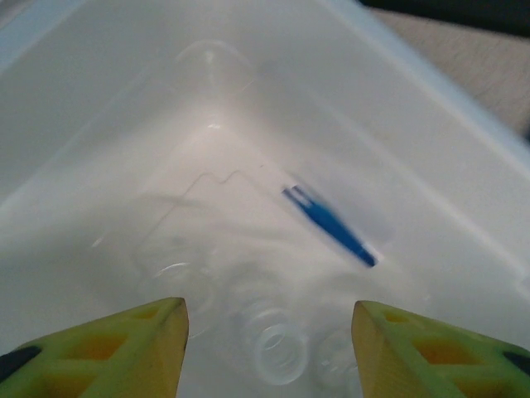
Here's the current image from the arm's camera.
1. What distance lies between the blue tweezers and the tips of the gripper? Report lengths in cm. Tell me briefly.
Estimated at 20.8 cm.
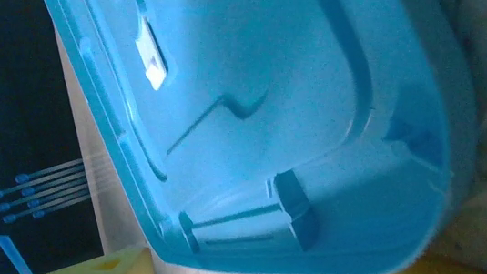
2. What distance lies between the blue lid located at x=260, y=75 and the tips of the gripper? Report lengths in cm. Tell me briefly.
Estimated at 5.4 cm.
